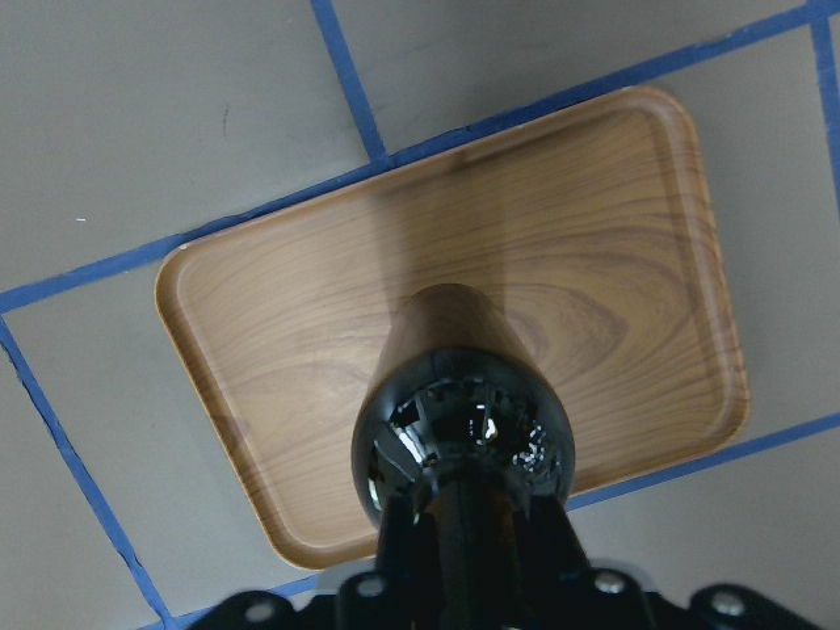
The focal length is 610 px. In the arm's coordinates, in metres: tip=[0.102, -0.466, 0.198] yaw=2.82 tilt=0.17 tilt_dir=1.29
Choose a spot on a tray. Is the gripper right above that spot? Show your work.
Tray: pixel (572, 215)
Where the gripper would land: (442, 320)
Offset right in the image ≈ 0.074 m
Offset up in the image ≈ 0.060 m
Image right, in the arm's axes = (cos(yaw), sin(yaw)) = (cos(2.82), sin(2.82)) = (-0.949, 0.316)
Image up, in the arm's axes = (-sin(yaw), cos(yaw)) = (-0.316, -0.949)
Move = offset right * image right + offset up * image up = 0.074 * (-0.949, 0.316) + 0.060 * (-0.316, -0.949) = (-0.089, -0.034) m
Goal = tip + move = (0.102, -0.466) + (-0.089, -0.034) = (0.013, -0.500) m
Length of the move = sqrt((-0.089)^2 + (-0.034)^2) = 0.095 m
Lined up (within 0.02 m)? 0.095 >= 0.02, so no
